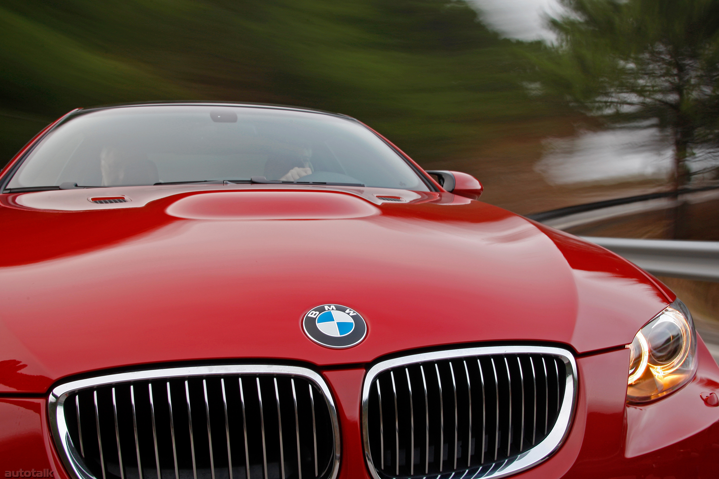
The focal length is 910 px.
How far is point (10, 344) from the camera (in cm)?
193.0
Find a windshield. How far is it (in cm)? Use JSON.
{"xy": [212, 148], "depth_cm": 303.0}
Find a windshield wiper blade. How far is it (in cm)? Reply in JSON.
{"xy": [320, 183], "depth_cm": 300.4}
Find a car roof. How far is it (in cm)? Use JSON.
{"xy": [216, 104], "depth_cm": 338.4}
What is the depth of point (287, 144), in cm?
319.5
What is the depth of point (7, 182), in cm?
288.8
